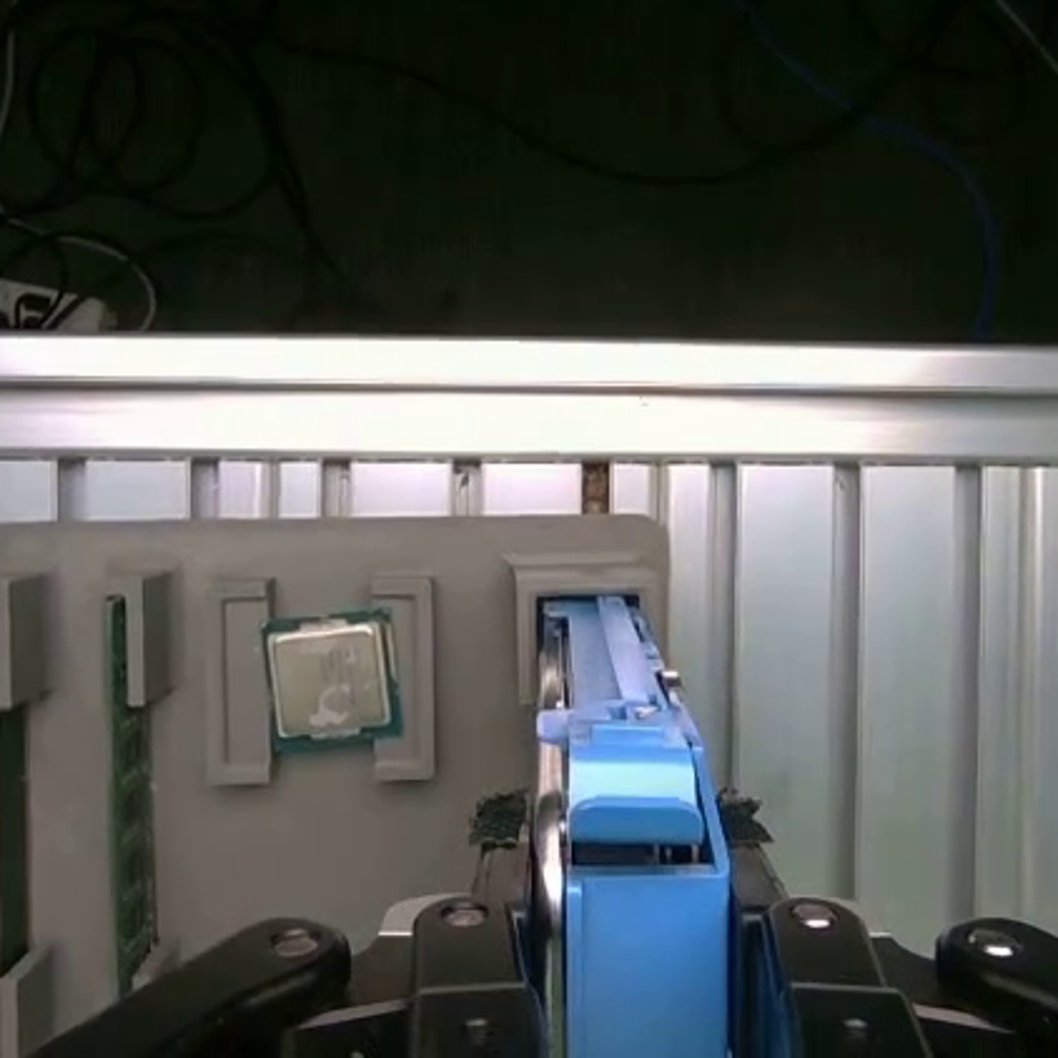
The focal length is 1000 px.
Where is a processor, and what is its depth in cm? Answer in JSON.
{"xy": [332, 680], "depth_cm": 28.4}
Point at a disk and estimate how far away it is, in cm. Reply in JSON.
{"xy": [638, 898], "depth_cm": 12.4}
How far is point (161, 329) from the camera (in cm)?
108.5
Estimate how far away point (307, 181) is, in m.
1.085
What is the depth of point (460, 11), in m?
1.088
